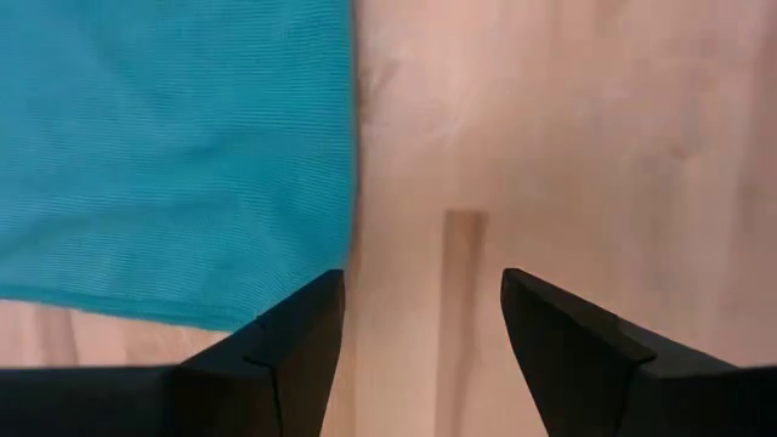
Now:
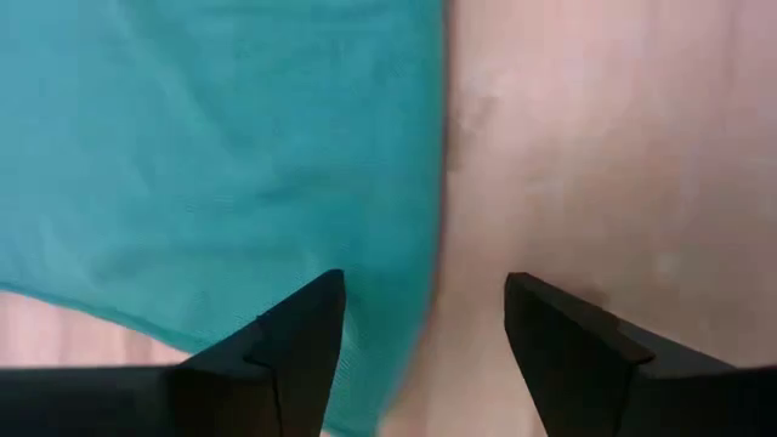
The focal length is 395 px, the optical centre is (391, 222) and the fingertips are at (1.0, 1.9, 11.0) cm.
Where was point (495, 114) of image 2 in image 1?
[394, 76]
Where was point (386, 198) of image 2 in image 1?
[309, 149]
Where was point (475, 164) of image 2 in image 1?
[382, 117]
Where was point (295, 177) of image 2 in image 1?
[217, 136]
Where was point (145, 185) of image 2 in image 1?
[60, 149]
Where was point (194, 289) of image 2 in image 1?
[119, 251]
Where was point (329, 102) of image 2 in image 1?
[249, 62]
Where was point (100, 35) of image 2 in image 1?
out of view
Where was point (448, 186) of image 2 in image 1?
[362, 137]
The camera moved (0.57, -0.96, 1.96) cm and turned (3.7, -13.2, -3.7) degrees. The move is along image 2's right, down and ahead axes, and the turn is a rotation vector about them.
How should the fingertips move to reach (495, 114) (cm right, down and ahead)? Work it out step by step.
In image 1: (394, 76)
Lens distortion: small, but the shift is too small to rely on once the turn is undone
Depth by eye ≈ 10.9 cm
Right of the camera = (x - centre x) * depth / focal length = (495 - 391) * 10.9 / 395 = 2.9 cm
Down from the camera = (y - centre y) * depth / focal length = (114 - 222) * 10.9 / 395 = -3.0 cm
Offset = (right, down, depth) - fingertips = (2.9, -3.0, 10.9) - (1.0, 1.9, 11.0) = (1.9, -4.9, -0.1) cm
Between the fingers? no
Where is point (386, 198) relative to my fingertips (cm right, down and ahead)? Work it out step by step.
In image 1: (309, 149)
Lens distortion: small
With the camera's turn undone = (309, 149) rotated by (-3.7, 13.2, 3.7) degrees = (405, 174)
Parallax in y = 174 - 198 = -24 px
Pixels from centre = 174 - 222 = -48 px
Depth = (focal length * move down - pixels from centre * move ahead) / parallax = (395 * (-0.96) - (-48) * 1.96) / (-24) = (-379.2 - (-94.08)) / (-24) = -285.12 / (-24) = 11.9 cm
Right of the camera = (x - centre x) * depth / focal length = (386 - 391) * 11.9 / 395 = -0.2 cm
Down from the camera = (y - centre y) * depth / focal length = (198 - 222) * 11.9 / 395 = -0.7 cm
Offset = (right, down, depth) - fingertips = (-0.2, -0.7, 11.9) - (1.0, 1.9, 11.0) = (-1.2, -2.6, 0.9) cm
Between the fingers? no
